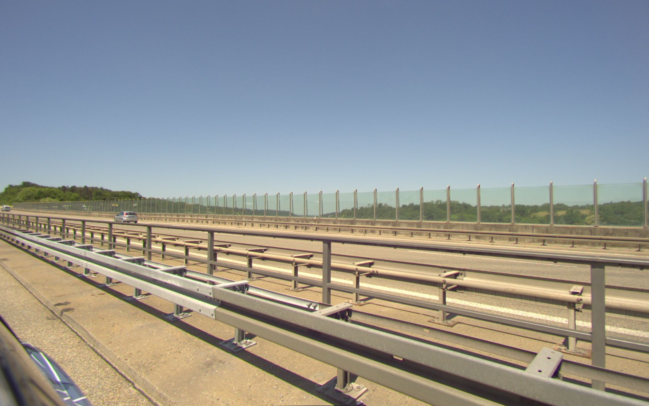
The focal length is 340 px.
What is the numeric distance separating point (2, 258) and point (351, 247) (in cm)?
1246

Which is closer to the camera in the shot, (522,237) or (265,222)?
(522,237)

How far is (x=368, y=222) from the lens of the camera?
90.6ft

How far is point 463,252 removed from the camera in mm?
14646

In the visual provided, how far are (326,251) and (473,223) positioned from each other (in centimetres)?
1291

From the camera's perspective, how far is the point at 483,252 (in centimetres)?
1474

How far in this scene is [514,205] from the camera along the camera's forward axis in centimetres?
2071

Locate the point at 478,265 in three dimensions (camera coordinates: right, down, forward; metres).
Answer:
(4.98, 1.92, 10.58)

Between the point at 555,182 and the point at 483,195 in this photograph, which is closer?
the point at 555,182

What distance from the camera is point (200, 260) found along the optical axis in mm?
9703

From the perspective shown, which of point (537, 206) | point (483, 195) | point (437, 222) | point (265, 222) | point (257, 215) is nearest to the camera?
point (537, 206)

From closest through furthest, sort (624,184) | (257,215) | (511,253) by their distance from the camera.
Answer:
(511,253) < (624,184) < (257,215)

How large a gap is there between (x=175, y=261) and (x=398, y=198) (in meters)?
19.5

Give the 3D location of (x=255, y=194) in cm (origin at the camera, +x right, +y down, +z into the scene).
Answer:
(-722, -79, 3800)

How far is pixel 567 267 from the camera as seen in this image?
10.7 metres

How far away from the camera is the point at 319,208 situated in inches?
1242

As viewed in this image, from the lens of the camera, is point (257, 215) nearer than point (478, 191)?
No

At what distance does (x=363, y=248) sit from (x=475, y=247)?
658cm

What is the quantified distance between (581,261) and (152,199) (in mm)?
58166

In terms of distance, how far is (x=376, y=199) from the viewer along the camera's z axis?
89.6 ft

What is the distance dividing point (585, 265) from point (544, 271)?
2884mm

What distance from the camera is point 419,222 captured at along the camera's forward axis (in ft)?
81.3

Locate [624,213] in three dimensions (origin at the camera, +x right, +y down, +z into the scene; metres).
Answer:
(15.75, 0.57, 17.42)
